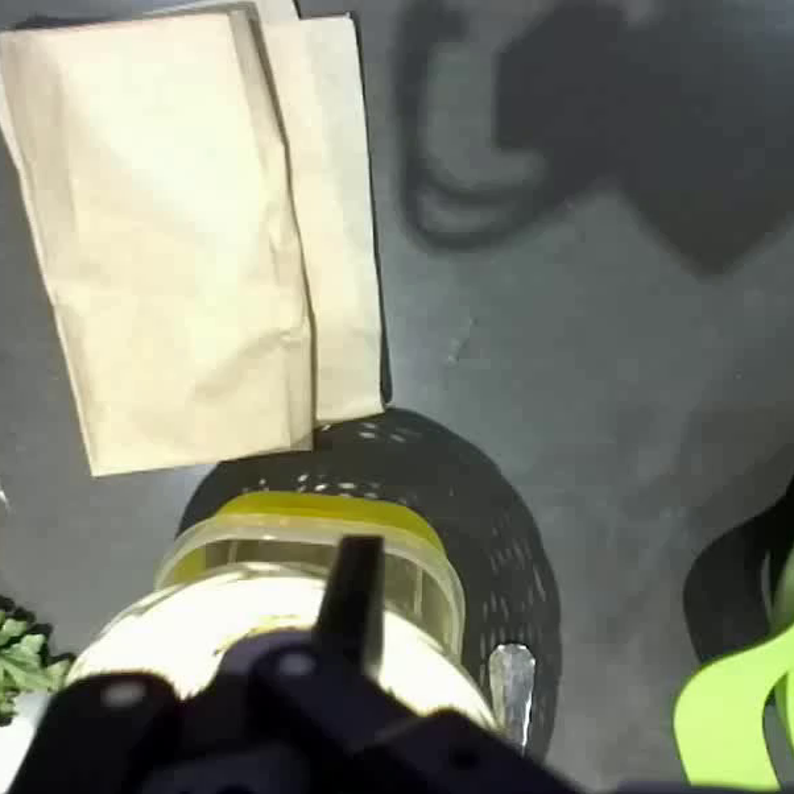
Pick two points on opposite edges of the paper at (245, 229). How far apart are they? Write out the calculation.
Physical size ≈ 12.7 cm
Opposite edges: (38, 255), (369, 214)
Size in pixels = √((369 - 38)² + (255 - 214)²) = 334 px
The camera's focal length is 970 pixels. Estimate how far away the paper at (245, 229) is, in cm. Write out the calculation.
Depth = focal length × physical size / size in pixels = 970 × 12.7 / 334 = 36.9 cm
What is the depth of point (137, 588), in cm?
41.5
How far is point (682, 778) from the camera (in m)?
0.447
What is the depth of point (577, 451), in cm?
40.0
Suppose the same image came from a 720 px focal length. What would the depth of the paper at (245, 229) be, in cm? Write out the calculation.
Depth = focal length × physical size / size in pixels = 720 × 12.7 / 334 = 27.4 cm
